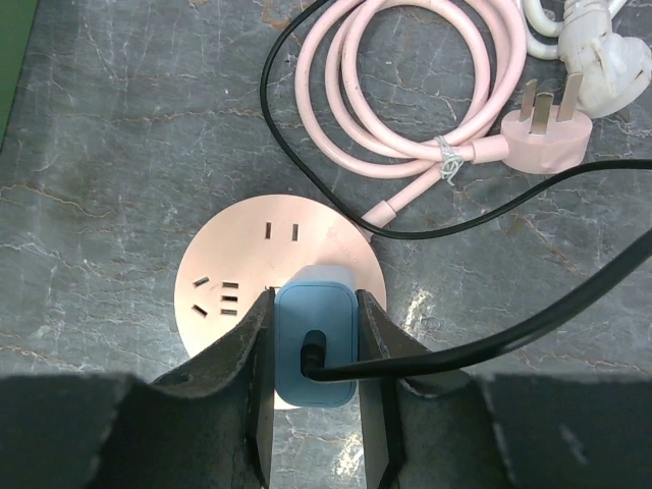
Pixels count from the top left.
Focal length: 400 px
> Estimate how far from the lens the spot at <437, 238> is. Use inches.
8.1 in
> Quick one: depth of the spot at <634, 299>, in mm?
195 mm
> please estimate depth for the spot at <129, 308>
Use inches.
8.8 in
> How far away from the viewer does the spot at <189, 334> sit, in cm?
18.7 cm
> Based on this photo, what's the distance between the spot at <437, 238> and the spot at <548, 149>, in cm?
6.4 cm
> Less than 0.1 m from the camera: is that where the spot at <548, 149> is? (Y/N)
N
